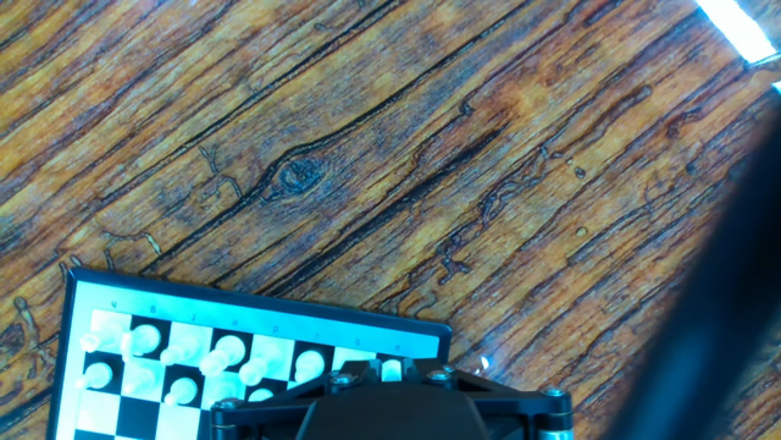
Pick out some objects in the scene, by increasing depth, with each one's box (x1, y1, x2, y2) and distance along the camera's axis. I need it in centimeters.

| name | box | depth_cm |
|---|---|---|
| white chess piece | [239, 346, 281, 386] | 27.8 |
| white chess piece | [160, 335, 199, 365] | 29.0 |
| white chess piece | [294, 351, 325, 383] | 29.9 |
| white chess piece | [199, 335, 245, 376] | 29.9 |
| white chess piece | [121, 324, 161, 362] | 29.9 |
| white chess piece | [164, 378, 198, 406] | 30.0 |
| white chess piece | [79, 321, 123, 353] | 30.1 |
| white chess piece | [76, 363, 113, 389] | 30.1 |
| white chess piece | [211, 383, 239, 405] | 30.2 |
| white chess piece | [122, 367, 157, 395] | 30.3 |
| black and white chessboard | [48, 269, 450, 440] | 30.5 |

